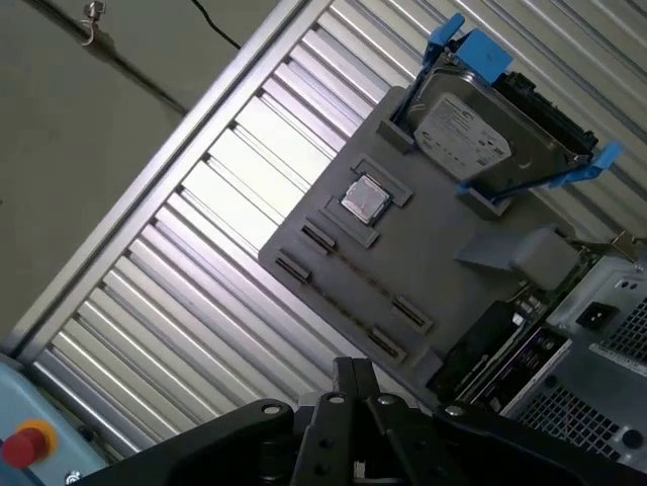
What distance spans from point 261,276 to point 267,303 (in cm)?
2.5

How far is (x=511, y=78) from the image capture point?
0.21 meters

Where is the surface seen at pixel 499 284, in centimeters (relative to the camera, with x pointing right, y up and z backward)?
(16.0, -3.3, -36.3)

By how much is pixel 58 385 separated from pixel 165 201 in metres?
0.21

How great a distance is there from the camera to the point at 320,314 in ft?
1.21

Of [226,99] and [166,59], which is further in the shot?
[166,59]

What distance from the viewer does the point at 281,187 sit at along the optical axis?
0.37 m

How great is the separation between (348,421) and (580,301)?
1.134ft

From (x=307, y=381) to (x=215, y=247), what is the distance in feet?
0.50

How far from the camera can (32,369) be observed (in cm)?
38.5

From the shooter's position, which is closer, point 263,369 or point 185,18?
point 263,369

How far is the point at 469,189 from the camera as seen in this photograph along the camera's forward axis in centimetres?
32.8

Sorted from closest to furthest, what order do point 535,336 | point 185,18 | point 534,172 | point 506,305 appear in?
point 534,172 → point 506,305 → point 535,336 → point 185,18

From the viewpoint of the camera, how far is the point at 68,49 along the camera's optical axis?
112.3 cm

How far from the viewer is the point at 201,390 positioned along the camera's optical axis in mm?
380

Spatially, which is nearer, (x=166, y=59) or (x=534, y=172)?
(x=534, y=172)

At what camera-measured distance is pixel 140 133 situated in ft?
3.67

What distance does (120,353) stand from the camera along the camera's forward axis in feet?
1.25

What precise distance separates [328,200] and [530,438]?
0.28 meters

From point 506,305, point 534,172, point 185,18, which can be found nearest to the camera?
point 534,172

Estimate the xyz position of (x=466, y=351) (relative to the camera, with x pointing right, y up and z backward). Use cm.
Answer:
(11.3, -8.3, -31.7)

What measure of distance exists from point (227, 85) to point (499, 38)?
0.25 metres

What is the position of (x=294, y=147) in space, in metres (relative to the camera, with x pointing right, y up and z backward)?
(-0.027, 0.092, -0.371)
